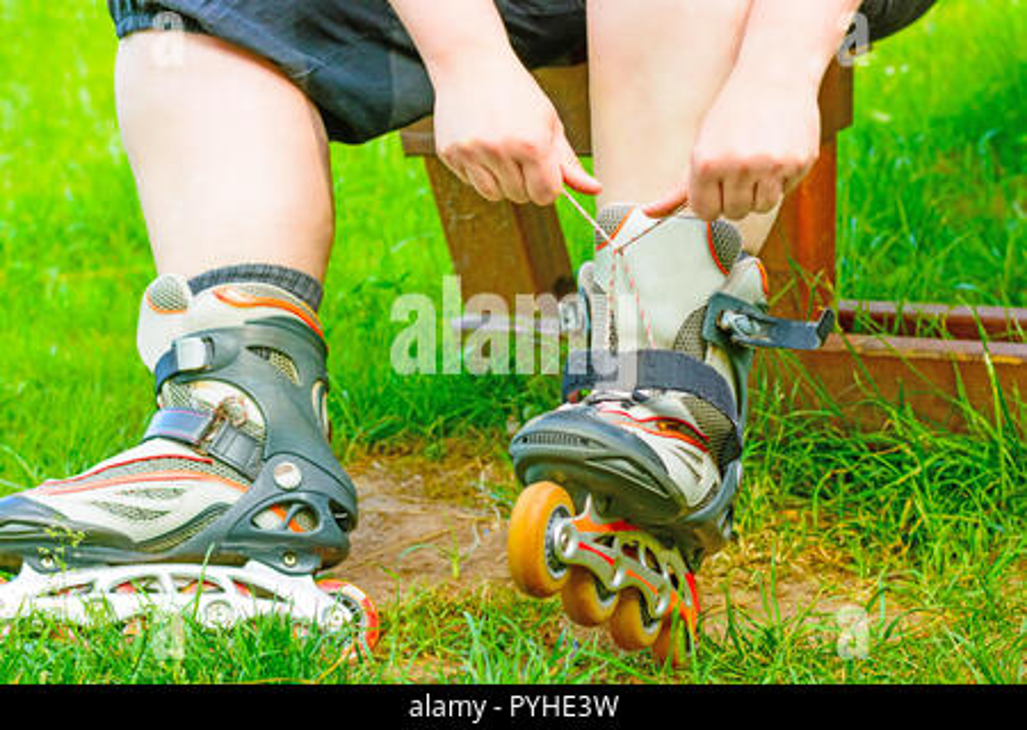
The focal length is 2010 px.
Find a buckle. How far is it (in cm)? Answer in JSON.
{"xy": [761, 327], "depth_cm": 143.6}
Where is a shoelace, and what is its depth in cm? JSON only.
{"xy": [612, 272], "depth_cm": 142.5}
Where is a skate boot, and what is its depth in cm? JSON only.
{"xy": [647, 430], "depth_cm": 136.6}
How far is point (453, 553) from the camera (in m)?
1.648
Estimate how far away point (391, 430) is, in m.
1.957
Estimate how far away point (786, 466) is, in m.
1.734
